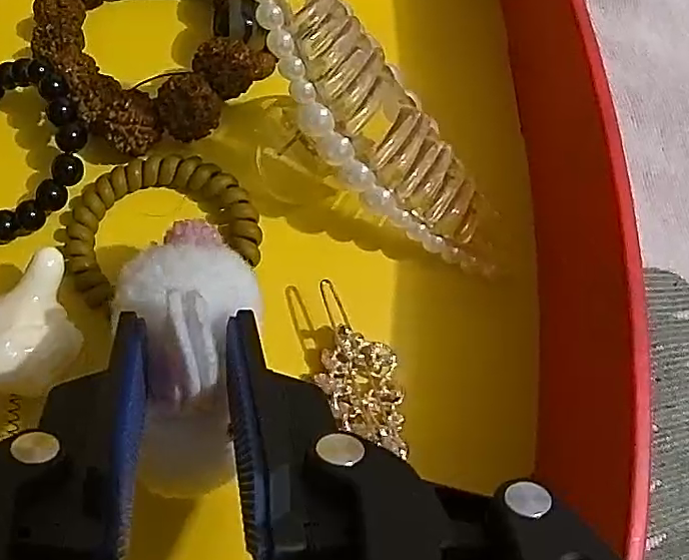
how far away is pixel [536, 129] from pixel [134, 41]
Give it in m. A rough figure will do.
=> 0.14 meters
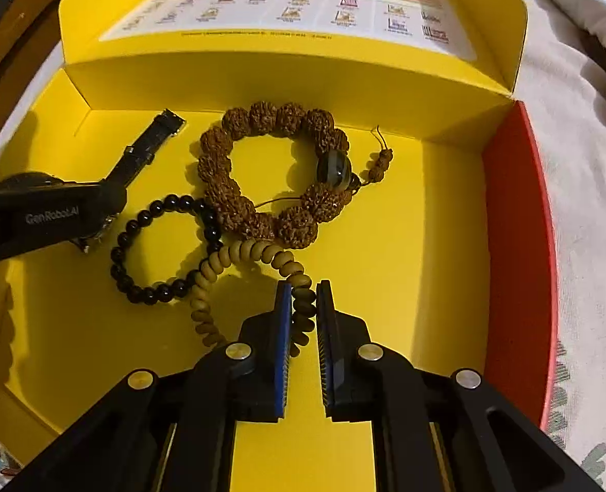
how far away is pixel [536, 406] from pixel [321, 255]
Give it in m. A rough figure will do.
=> 0.12 meters
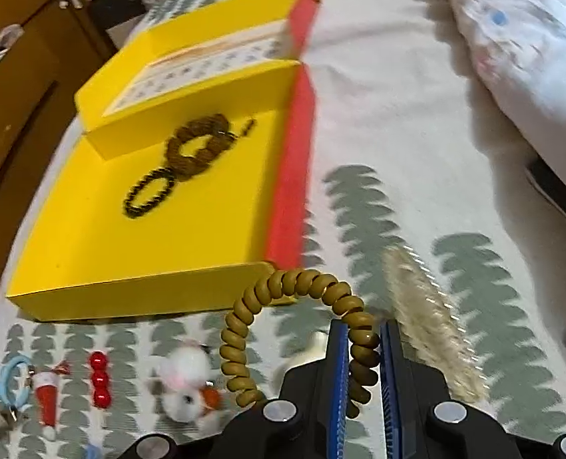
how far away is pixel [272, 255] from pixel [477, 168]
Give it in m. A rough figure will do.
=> 0.20 meters
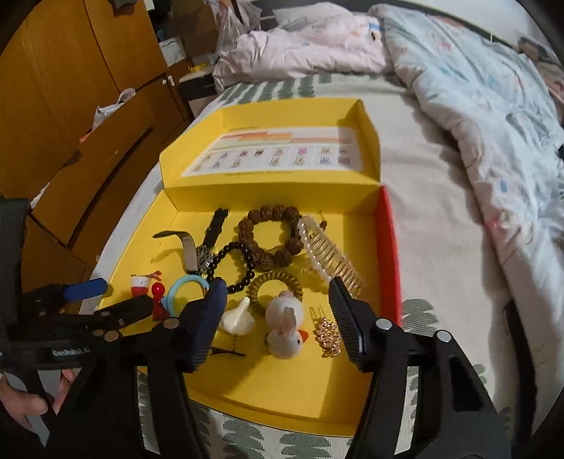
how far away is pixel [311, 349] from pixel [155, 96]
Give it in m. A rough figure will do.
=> 1.58 meters
